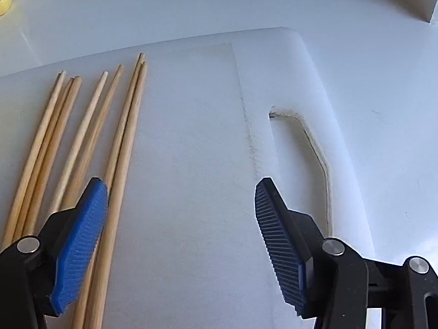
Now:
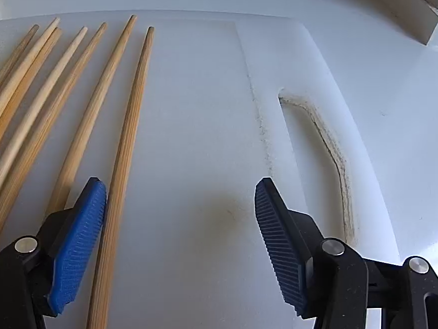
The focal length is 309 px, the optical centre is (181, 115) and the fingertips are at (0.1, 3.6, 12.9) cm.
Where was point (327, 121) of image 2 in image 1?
[313, 130]
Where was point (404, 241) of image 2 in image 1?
[392, 239]
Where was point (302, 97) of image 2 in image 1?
[292, 110]
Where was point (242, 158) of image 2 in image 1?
[234, 177]
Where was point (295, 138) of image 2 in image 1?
[284, 151]
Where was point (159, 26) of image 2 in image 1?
[162, 58]
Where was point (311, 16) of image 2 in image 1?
[308, 16]
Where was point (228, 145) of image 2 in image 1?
[222, 166]
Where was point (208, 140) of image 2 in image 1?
[206, 164]
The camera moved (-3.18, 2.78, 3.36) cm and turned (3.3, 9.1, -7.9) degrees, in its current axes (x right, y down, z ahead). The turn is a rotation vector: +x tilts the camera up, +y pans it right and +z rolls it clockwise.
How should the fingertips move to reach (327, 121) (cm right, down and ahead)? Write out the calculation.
In image 1: (313, 130)
Lens distortion: noticeable, but triangulation still works here
Without the rotation = (313, 130) rotated by (-3.3, -9.1, 7.9) degrees = (255, 161)
Shift in x = 255 - 327 = -72 px
Pixels from centre = 255 - 181 = 74 px
Depth = (focal length · move right - pixels from centre · move ahead) / shift = (309 · (-3.18) - 74 · 3.36) / (-72) = (-982.62 - 248.64) / (-72) = -1231.26 / (-72) = 17.1 cm
Right of the camera ≈ 8.8 cm
Down from the camera ≈ 0.4 cm
From the fingertips = (right, down, depth) - fingertips = (8.8, 0.4, 17.1) - (0.1, 3.6, 12.9) = (8.7, -3.2, 4.2) cm
Would closing now pinch that exact spot? no
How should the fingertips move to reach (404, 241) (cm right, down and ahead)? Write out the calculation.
In image 1: (392, 239)
Lens distortion: too large to triangulate
Depth ≈ 12.0 cm
Right of the camera ≈ 11.7 cm
Down from the camera ≈ 6.6 cm
From the fingertips = (right, down, depth) - fingertips = (11.7, 6.6, 12.0) - (0.1, 3.6, 12.9) = (11.6, 3.0, -0.9) cm
Would closing now pinch that exact spot? no
